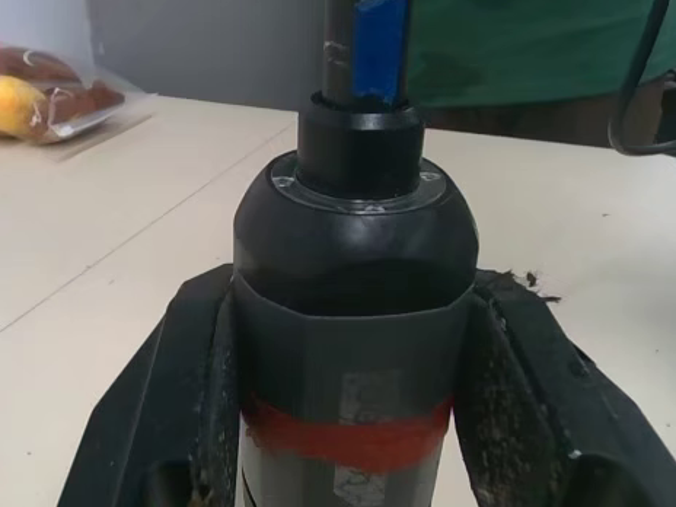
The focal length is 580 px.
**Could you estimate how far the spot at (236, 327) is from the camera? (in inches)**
3.1 in

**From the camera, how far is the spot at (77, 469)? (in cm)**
6.0 cm

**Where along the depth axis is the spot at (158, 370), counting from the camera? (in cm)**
6.6 cm

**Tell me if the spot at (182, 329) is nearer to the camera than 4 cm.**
No

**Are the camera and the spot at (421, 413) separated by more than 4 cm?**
Yes

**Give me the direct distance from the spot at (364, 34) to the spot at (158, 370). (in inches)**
1.8 in

